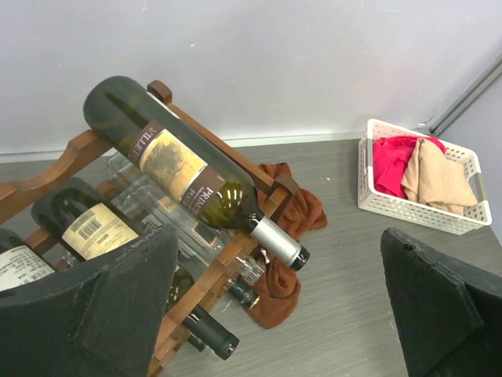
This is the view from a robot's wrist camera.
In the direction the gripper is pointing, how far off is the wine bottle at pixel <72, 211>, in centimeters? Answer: Roughly 15.2 cm.
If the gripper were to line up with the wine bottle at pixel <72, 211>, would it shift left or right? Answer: My answer: left.
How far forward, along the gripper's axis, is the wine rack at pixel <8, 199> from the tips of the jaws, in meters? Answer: I'd say 0.119 m.
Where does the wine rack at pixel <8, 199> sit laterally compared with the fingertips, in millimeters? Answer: I'd say 263 mm left.
